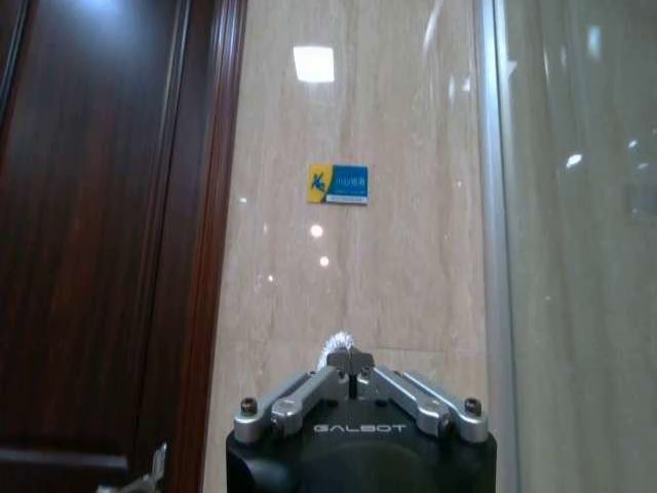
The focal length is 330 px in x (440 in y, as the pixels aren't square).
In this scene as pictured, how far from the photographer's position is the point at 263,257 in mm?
650

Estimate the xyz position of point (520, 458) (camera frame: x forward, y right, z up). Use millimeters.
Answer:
(546, 316, -255)

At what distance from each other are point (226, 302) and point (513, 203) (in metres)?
0.57

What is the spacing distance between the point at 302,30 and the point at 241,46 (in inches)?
5.36

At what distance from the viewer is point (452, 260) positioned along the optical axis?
643 millimetres

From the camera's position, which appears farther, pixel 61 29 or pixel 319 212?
pixel 61 29

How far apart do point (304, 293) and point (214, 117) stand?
0.33 meters

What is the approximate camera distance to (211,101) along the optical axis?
0.69 metres

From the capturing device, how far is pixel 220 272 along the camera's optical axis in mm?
631

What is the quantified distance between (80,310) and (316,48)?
2.235 ft

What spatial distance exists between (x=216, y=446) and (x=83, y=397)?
1.119 feet

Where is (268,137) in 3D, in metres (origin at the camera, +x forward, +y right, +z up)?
(0.693, -0.131, 0.182)

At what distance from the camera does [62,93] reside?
0.82 metres

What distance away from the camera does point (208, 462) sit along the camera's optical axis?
22.99 inches

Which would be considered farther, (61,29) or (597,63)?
(61,29)

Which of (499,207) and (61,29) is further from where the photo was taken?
(61,29)

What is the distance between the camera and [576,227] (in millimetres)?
644

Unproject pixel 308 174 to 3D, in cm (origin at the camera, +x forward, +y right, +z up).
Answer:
(67.8, -4.6, 12.1)

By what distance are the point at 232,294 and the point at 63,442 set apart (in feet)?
1.45

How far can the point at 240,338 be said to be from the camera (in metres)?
0.62

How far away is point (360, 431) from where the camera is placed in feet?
0.41
